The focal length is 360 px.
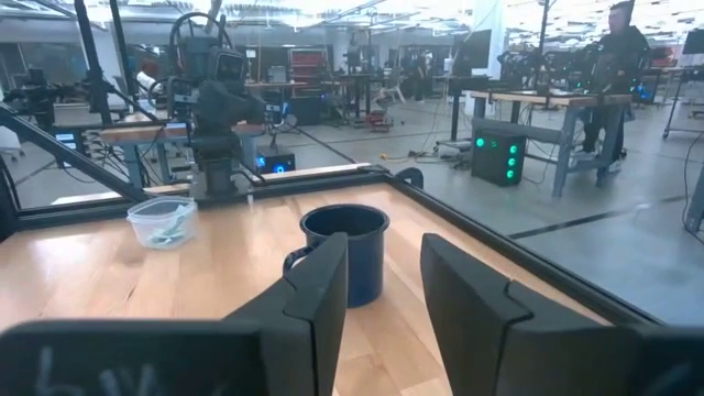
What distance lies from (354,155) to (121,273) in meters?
3.456

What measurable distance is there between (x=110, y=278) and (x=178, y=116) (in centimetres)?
24.3

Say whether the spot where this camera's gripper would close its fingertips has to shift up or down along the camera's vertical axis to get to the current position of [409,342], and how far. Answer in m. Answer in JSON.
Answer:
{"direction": "down", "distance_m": 0.122}

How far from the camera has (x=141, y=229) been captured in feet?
1.788

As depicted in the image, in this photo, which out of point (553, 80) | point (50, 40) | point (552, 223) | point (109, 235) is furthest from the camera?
point (50, 40)

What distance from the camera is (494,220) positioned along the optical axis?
266.1cm

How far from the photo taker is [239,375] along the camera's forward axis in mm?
37

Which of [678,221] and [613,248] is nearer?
[613,248]

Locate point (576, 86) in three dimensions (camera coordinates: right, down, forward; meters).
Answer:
(2.153, -1.081, 3.397)

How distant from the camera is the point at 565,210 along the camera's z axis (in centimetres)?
280.6

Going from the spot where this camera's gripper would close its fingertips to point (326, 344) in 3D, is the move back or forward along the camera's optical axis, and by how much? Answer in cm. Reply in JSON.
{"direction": "back", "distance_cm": 3.6}

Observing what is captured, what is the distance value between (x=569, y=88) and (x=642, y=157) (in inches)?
66.02

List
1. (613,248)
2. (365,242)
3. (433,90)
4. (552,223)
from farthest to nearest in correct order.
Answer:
(433,90) → (552,223) → (613,248) → (365,242)

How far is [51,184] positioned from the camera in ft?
9.625

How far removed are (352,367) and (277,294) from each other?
0.282 meters

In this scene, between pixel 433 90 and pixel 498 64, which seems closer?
pixel 498 64

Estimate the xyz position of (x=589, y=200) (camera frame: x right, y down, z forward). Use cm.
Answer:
(201.1, 1.4, 301.3)

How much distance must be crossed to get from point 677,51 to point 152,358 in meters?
5.645

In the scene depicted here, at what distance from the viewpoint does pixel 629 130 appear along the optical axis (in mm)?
4830

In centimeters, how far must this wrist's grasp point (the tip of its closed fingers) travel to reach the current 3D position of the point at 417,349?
26.6

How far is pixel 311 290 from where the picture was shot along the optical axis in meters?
0.070

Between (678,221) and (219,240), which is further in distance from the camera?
(678,221)

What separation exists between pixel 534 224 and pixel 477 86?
1859 mm

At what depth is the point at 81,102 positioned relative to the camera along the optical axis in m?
1.887

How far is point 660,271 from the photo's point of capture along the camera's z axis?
1.975 metres

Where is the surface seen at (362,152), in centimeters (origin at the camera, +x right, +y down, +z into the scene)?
(11.4, -52.0, 398.8)

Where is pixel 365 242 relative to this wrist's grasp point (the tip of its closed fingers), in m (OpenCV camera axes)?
(0.004, 0.027, 0.265)
